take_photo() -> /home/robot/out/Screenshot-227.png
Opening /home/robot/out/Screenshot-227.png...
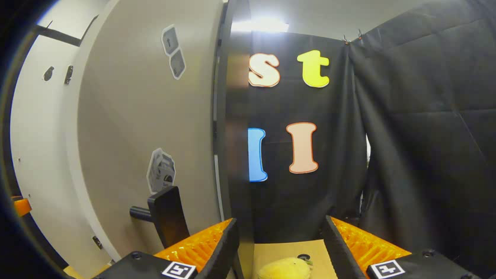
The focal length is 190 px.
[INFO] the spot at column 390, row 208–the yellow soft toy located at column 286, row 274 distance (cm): 56
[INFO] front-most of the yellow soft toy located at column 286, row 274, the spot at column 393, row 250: spot at column 393, row 250
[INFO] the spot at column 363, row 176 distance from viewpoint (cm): 83
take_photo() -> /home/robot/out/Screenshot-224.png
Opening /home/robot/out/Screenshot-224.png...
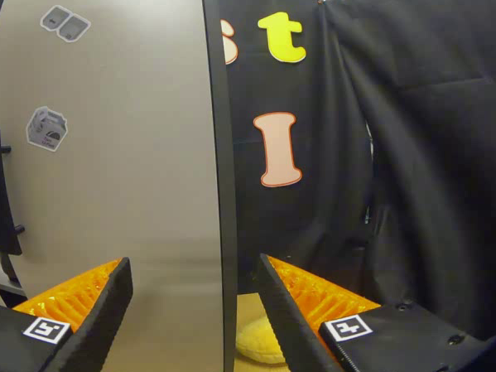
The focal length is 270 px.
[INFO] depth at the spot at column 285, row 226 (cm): 99
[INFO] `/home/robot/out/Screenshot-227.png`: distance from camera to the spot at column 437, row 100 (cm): 37
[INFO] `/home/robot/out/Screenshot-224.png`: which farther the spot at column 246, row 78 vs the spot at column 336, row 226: spot at column 336, row 226
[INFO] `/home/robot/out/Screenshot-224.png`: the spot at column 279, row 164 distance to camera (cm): 93
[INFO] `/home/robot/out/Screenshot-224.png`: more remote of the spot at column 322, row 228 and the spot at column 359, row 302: spot at column 322, row 228
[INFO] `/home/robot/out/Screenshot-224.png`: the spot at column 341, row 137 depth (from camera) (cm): 98
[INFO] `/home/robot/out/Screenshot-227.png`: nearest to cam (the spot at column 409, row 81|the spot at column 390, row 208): spot at column 409, row 81
